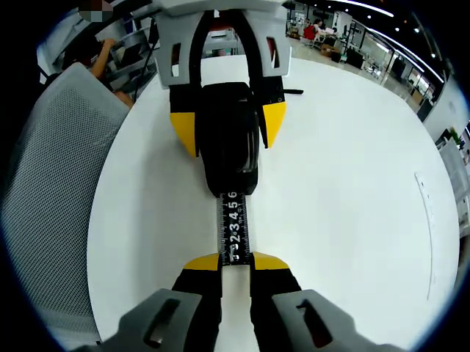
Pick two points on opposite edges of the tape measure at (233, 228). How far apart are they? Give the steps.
True size ≈ 2.3 cm
Edges: (220, 228), (248, 228)
Size in the image = 248 - 220 = 28 px
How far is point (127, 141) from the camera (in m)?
0.193
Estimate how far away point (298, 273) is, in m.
0.111
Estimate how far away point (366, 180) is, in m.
0.150
